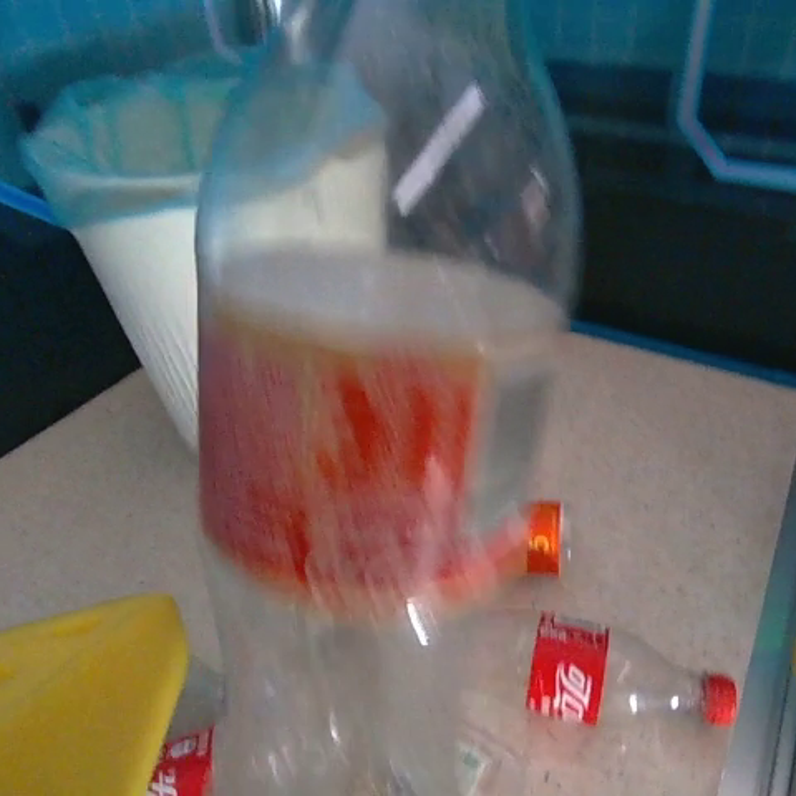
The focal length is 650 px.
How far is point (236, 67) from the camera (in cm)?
60.4
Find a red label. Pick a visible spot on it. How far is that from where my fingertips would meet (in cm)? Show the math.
Where the fingertips would meet: pixel (486, 634), depth ≈ 9.3 cm
Red label: pixel (567, 670), depth ≈ 39.4 cm
Ahead = object depth − fingertip depth = 39.4 − 9.3 = 30.1 cm
Right of the fingertips ≈ 5.4 cm
Down from the fingertips ≈ 13.3 cm
Total distance = √(ahead² + right² + down²) = √(30.1² + 5.4² + 13.3²) = 33.3 cm
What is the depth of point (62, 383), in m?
0.682
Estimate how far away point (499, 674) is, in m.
0.453
